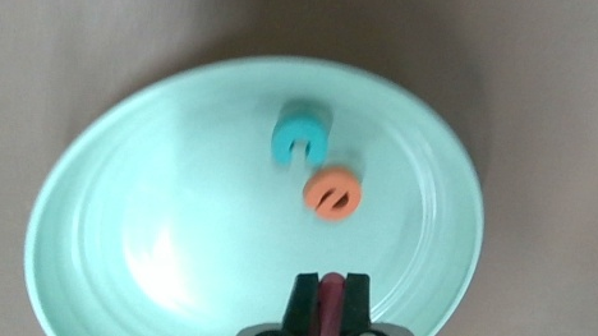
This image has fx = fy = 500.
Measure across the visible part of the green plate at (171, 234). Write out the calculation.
True size ≈ 18.5 cm
Opposite edges: (26, 233), (479, 188)
Apparent size = √((479 - 26)² + (233 - 188)²) = 455 px
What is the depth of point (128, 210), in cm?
21.8
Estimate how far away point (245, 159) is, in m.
0.22
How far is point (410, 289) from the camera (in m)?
0.26
